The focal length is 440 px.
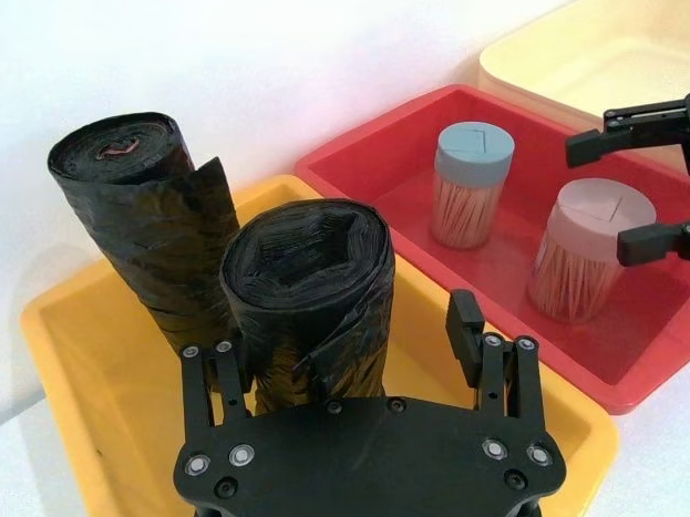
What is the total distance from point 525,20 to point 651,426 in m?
0.381

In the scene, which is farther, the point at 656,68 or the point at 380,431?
the point at 656,68

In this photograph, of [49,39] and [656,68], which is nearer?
[49,39]

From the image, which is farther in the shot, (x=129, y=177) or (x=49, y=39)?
(x=49, y=39)

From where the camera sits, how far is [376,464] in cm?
10.3

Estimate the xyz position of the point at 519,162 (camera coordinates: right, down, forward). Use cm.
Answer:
(13.9, -7.7, 34.7)

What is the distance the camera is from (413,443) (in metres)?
0.107

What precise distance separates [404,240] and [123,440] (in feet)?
0.611

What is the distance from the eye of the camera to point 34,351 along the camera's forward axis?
21.0 centimetres

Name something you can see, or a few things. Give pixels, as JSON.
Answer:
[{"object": "garbage bag", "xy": [309, 269]}]

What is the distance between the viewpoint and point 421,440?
107 mm

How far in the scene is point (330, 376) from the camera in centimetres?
13.5

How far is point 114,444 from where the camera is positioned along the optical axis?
0.208 m

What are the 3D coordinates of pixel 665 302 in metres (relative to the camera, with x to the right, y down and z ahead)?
(0.212, 0.029, 0.287)

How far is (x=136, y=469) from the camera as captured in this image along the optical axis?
21.9 centimetres

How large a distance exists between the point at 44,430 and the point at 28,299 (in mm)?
83

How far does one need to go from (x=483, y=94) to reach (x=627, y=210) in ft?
0.564

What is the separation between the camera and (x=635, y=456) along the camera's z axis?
0.231 meters
